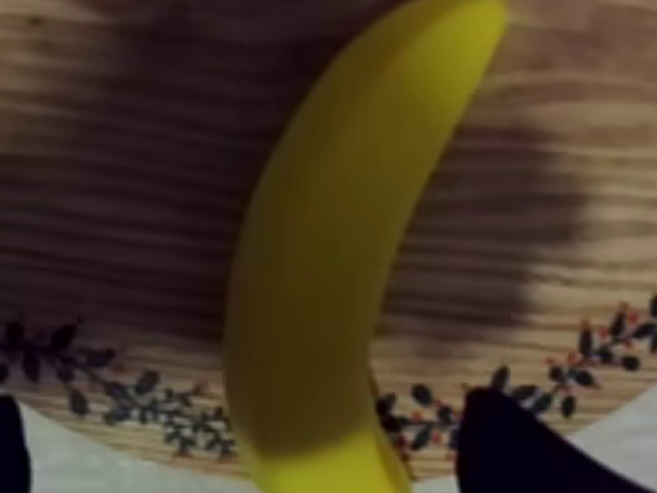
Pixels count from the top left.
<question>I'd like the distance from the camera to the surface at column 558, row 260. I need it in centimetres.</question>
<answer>17.6 centimetres.</answer>
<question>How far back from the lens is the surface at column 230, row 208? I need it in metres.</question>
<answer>0.159 metres.</answer>
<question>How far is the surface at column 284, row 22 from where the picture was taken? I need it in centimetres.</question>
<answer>14.6 centimetres.</answer>
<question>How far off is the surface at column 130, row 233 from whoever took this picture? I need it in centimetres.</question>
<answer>15.6 centimetres.</answer>
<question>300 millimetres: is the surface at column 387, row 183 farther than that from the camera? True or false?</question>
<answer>False.</answer>
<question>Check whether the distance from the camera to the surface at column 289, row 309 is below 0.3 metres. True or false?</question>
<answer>True.</answer>
